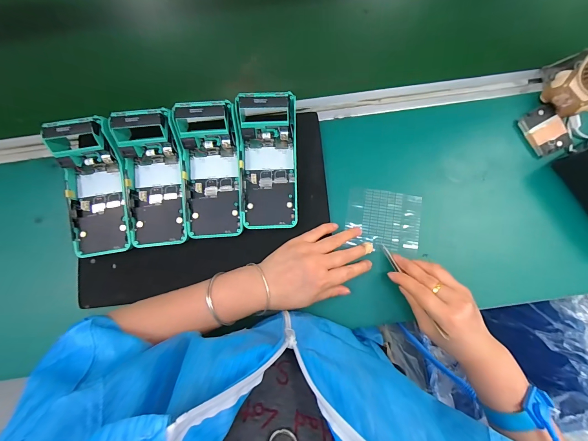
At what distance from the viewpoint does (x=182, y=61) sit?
1.226 metres

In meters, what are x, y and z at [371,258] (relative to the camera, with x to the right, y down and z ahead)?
(0.108, 0.053, 0.394)

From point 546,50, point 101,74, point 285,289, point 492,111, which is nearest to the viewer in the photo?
point 285,289

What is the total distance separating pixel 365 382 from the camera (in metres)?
0.248

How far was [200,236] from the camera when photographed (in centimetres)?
38.1

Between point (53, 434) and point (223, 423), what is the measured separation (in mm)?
103

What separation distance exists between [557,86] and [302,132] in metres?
0.356

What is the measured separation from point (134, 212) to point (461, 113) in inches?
19.47

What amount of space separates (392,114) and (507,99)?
0.173 meters

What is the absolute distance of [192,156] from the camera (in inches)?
15.61

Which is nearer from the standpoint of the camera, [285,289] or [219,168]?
[285,289]

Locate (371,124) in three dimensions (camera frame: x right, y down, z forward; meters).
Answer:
(0.119, -0.148, 0.435)

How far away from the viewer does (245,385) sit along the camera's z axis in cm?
20.0

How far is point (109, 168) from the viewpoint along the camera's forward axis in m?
0.394

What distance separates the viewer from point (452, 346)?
1.060 ft

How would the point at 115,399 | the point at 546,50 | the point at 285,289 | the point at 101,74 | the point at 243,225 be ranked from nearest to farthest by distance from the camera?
the point at 115,399
the point at 285,289
the point at 243,225
the point at 546,50
the point at 101,74

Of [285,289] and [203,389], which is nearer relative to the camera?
[203,389]

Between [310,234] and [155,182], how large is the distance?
227mm

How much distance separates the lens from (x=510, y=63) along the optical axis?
22.97 inches

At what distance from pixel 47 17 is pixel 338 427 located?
1.143 metres

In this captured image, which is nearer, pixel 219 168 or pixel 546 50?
pixel 219 168

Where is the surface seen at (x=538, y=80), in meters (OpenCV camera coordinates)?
(0.375, -0.214, 0.434)

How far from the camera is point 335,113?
1.400ft
